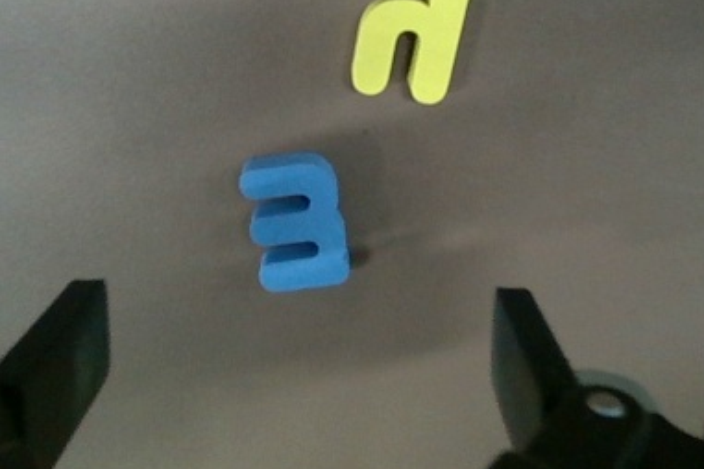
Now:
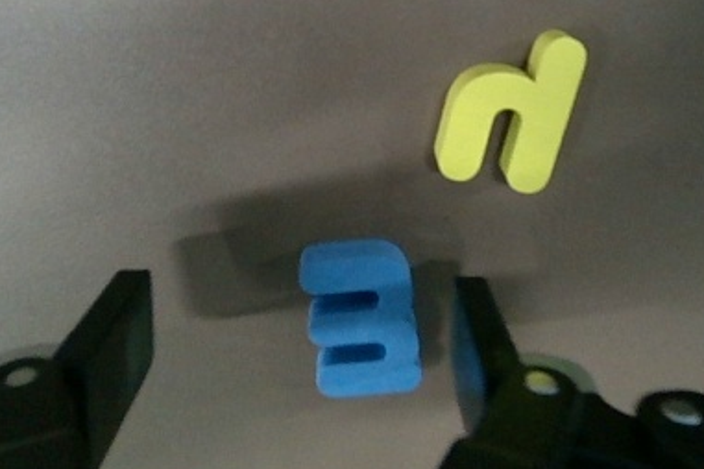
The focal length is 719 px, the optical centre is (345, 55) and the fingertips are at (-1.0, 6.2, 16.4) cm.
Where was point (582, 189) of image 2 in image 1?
[478, 99]
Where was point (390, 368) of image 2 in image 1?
[323, 263]
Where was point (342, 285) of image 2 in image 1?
[278, 191]
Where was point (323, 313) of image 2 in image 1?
[263, 216]
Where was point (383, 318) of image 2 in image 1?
[315, 219]
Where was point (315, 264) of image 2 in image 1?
[254, 175]
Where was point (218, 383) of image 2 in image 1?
[178, 286]
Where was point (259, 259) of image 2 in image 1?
[207, 172]
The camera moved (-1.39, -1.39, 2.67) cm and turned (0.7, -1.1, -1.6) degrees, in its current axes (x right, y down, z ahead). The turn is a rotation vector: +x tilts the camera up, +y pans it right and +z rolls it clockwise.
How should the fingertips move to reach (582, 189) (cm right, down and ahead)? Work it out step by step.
Match in image 1: (478, 99)
Lens distortion: small
Corrected for the turn = (478, 99) rotated by (-0.7, 1.1, 1.6) degrees = (491, 112)
Shift in x = 491 - 582 = -91 px
Pixels from centre = 491 - 345 = 146 px
Depth = (focal length × move right - pixels from centre × move ahead) / shift = (719 × (-1.39) - 146 × 2.67) / (-91) = (-999.41 - 389.82) / (-91) = -1389.23 / (-91) = 15.3 cm
Right of the camera = (x - centre x) × depth / focal length = (582 - 345) × 15.3 / 719 = 5.0 cm
Down from the camera = (y - centre y) × depth / focal length = (189 - 55) × 15.3 / 719 = 2.9 cm
From the fingertips = (right, down, depth) - fingertips = (5.0, 2.9, 15.3) - (-1.0, 6.2, 16.4) = (6.0, -3.3, -1.1) cm
Between the fingers? no
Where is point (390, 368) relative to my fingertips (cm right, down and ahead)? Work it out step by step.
Match in image 1: (323, 263)
Lens distortion: small
Corrected for the turn = (323, 263) rotated by (-0.7, 1.1, 1.6) degrees = (331, 272)
Shift in y = 272 - 368 = -96 px
Pixels from centre = 272 - 55 = 217 px
Depth = (focal length × move down - pixels from centre × move ahead) / shift = (719 × (-1.39) - 217 × 2.67) / (-96) = (-999.41 - 579.39) / (-96) = -1578.8 / (-96) = 16.4 cm
Right of the camera = (x - centre x) × depth / focal length = (390 - 345) × 16.4 / 719 = 1.0 cm
Down from the camera = (y - centre y) × depth / focal length = (368 - 55) × 16.4 / 719 = 7.1 cm
From the fingertips = (right, down, depth) - fingertips = (1.0, 7.1, 16.4) - (-1.0, 6.2, 16.4) = (2.0, 0.9, 0.0) cm
Between the fingers? maybe
